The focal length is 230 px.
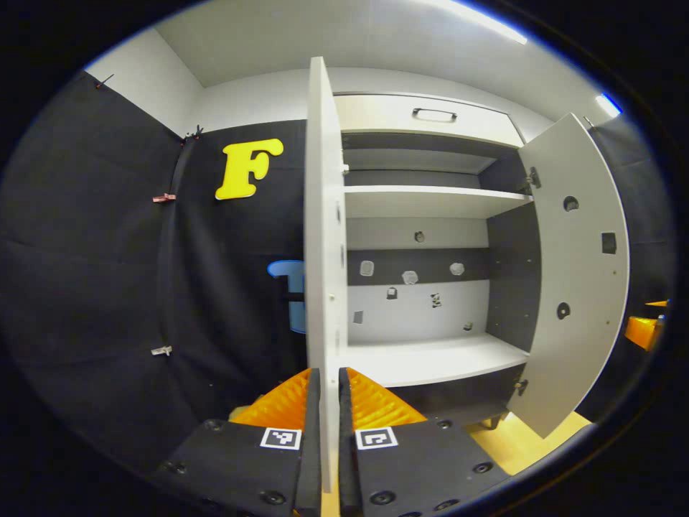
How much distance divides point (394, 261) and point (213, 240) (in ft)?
2.205

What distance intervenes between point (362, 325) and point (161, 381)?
2.816 feet

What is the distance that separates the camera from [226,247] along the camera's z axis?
2.582 feet

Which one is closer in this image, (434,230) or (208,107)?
(434,230)

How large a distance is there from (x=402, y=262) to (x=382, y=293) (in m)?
0.126

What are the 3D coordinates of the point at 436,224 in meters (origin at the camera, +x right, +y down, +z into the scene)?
(0.306, -0.128, 0.710)

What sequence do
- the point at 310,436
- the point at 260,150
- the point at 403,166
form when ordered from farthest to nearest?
1. the point at 260,150
2. the point at 403,166
3. the point at 310,436

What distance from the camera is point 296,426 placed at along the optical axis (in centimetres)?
6.6

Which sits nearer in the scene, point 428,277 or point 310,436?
point 310,436

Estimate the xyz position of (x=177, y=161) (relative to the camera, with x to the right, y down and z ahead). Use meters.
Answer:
(-0.761, -0.523, 0.765)

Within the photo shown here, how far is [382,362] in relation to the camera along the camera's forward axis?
55.1cm

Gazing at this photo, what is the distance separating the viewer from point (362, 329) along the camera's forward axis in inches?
27.84

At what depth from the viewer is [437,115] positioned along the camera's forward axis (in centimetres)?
42.5

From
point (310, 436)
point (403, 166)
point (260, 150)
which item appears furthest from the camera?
point (260, 150)

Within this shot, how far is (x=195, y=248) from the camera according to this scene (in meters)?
0.765

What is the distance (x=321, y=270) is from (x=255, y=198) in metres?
0.769

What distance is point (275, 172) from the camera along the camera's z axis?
827 mm

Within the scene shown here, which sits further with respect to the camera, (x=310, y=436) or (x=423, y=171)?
(x=423, y=171)

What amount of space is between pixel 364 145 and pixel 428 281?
1.636ft

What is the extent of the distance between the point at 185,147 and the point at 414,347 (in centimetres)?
135.5

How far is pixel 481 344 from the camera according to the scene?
0.579 metres

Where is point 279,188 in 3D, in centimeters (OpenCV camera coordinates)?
(-24.6, -30.8, 82.1)

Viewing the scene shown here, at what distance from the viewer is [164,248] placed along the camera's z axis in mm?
708
